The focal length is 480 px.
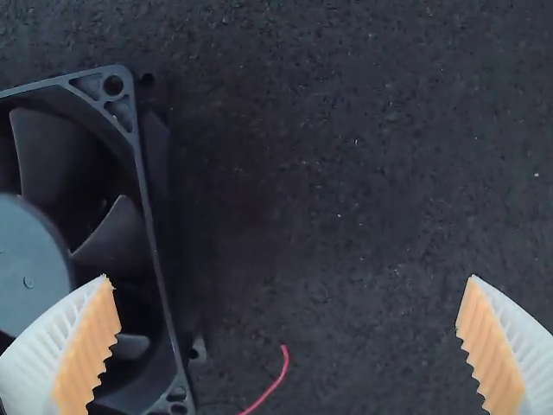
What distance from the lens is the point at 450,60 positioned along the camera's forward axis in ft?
0.40

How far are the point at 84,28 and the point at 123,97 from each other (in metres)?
0.05

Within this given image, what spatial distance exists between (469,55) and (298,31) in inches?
1.99

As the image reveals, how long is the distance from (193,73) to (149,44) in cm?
1.6

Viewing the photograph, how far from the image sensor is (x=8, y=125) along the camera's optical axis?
9.7cm

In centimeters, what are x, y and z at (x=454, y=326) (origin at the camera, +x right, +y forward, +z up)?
(5.7, 14.6, -3.6)

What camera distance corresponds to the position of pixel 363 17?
11.8 centimetres

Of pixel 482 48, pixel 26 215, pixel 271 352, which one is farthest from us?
pixel 271 352

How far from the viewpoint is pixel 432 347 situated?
147 millimetres

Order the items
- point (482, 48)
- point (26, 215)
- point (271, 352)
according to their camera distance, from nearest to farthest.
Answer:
point (26, 215), point (482, 48), point (271, 352)

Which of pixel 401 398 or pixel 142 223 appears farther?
pixel 401 398

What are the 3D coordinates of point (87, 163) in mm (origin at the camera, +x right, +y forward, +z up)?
(-46, 104, 13)

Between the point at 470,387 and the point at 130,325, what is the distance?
0.12 metres

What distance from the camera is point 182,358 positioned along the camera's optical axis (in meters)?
0.11

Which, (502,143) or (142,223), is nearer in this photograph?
(142,223)

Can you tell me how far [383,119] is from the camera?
0.416 feet

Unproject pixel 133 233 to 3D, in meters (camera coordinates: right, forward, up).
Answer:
(-0.034, 0.106, -0.004)

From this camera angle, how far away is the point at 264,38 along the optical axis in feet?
0.39

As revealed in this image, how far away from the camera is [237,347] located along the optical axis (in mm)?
144

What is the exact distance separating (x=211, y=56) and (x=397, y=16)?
53mm

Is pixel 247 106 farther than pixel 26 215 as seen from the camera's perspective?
Yes

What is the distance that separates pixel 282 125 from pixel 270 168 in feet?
0.04

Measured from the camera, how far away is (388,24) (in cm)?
11.9
